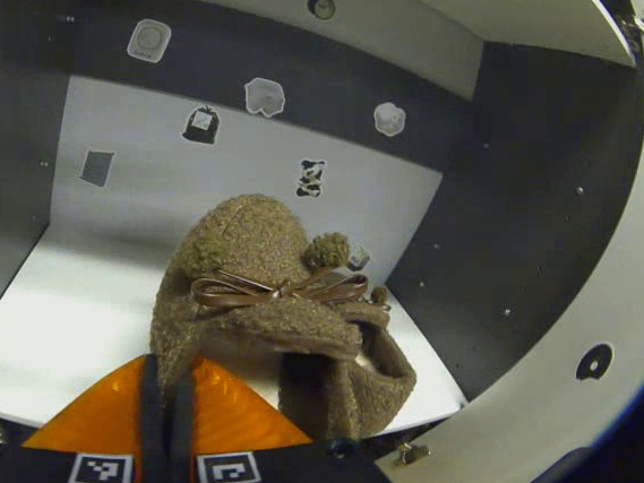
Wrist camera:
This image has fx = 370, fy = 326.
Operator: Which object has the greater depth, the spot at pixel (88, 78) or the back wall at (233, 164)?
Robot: back wall at (233, 164)
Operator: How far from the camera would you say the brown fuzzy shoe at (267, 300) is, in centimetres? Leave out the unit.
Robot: 14.3
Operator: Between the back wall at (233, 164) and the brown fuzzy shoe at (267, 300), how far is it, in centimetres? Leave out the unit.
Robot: 32.0
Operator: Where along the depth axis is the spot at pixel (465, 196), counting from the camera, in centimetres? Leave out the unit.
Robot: 52.1
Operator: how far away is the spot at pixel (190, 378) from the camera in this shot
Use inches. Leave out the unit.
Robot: 4.8
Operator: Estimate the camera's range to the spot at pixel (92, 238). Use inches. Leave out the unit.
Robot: 15.7
